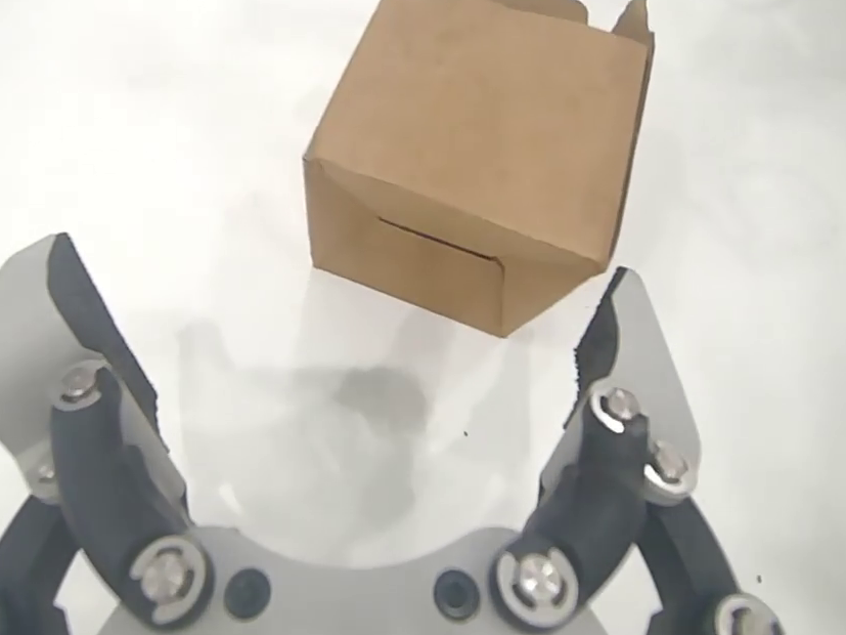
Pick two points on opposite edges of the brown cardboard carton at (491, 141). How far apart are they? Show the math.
Physical size ≈ 7.9 cm
Opposite edges: (334, 92), (627, 184)
Apparent size = √((627 - 334)² + (184 - 92)²) = 307 px
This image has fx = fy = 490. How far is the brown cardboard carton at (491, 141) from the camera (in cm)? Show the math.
Depth = focal length · physical size / apparent size = 490 · 7.9 / 307 = 12.6 cm
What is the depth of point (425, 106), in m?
0.129
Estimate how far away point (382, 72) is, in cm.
13.3
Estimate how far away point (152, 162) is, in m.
0.209
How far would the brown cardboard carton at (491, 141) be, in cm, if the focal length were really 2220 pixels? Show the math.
Depth = focal length · physical size / apparent size = 2220 · 7.9 / 307 = 57.1 cm
